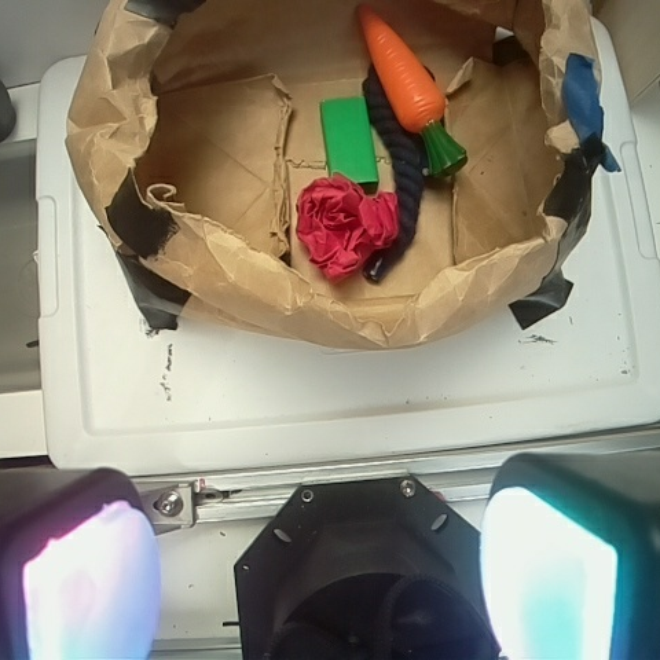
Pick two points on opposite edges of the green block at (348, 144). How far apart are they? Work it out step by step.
Actual span ≈ 3.1 cm
Opposite edges: (325, 147), (374, 141)
Span in the image = √((374 - 325)² + (147 - 141)²) = 49 px
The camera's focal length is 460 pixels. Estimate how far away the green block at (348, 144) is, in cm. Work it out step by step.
Distance = focal length · actual span / span in the image = 460 · 3.1 / 49 = 29.1 cm
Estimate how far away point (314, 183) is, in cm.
26.4
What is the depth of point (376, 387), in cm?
28.3
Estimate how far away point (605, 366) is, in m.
0.277
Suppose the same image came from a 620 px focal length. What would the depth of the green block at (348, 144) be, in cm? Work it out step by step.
Distance = focal length · actual span / span in the image = 620 · 3.1 / 49 = 39.2 cm
